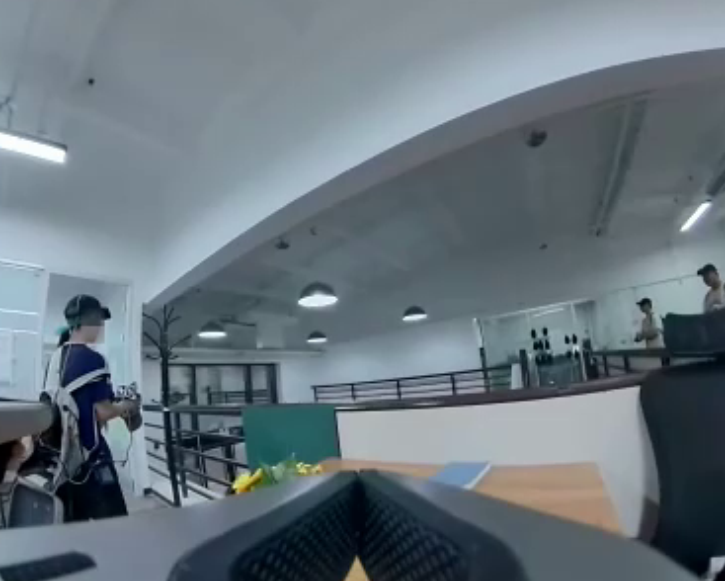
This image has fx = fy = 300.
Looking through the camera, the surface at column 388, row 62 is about 153 cm away.
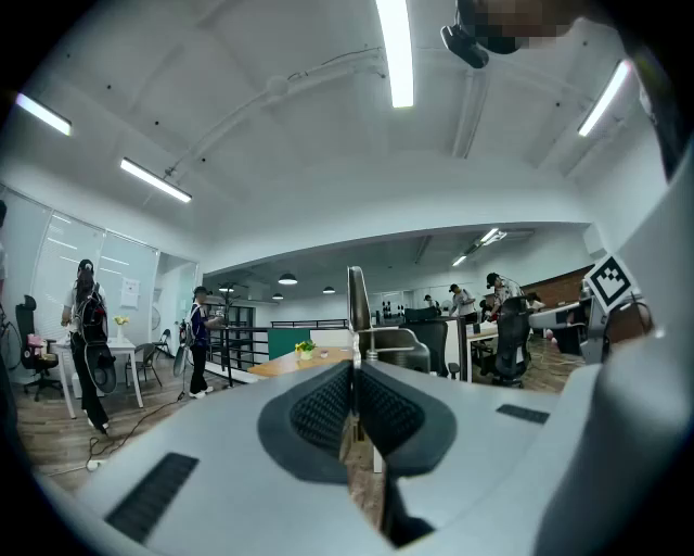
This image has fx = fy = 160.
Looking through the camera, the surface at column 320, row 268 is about 639 cm away.
